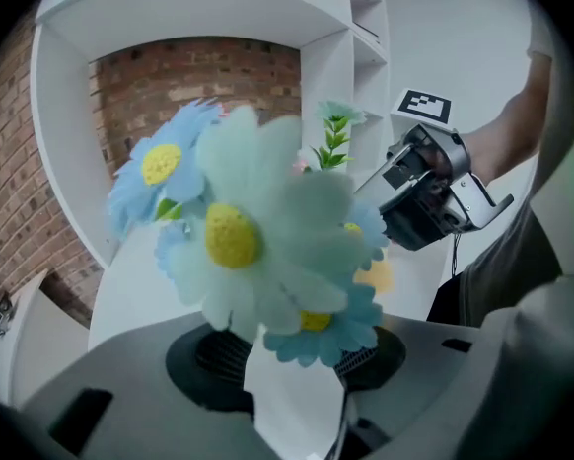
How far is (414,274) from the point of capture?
0.614 feet

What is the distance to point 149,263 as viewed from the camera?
213mm

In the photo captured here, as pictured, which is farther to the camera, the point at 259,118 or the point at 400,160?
the point at 259,118

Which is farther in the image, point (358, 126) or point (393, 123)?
point (358, 126)

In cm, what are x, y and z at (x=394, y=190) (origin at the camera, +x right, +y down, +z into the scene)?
(9.3, -3.5, 11.1)

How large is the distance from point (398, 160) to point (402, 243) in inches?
3.74

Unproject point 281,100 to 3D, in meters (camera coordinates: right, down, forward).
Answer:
(-0.022, -0.552, 0.513)

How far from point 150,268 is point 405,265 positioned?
0.44 metres

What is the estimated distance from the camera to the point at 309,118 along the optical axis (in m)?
0.50

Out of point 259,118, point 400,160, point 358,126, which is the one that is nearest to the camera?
point 400,160

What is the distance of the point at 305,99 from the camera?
0.47 metres

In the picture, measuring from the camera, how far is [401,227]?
0.14m

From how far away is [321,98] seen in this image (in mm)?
419

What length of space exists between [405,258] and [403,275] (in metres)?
0.04

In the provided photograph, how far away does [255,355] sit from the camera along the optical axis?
12.2 centimetres

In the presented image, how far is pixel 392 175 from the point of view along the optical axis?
0.11m

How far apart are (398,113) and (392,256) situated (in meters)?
0.21

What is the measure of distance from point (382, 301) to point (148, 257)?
15.64 inches

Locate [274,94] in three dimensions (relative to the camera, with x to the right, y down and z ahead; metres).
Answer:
(-0.050, -0.558, 0.485)

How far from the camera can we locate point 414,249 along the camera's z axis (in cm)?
14.5

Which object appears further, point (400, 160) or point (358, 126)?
point (358, 126)

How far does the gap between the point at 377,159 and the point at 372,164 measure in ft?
0.11

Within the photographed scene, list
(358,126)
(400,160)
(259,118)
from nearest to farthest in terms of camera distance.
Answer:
1. (400,160)
2. (259,118)
3. (358,126)
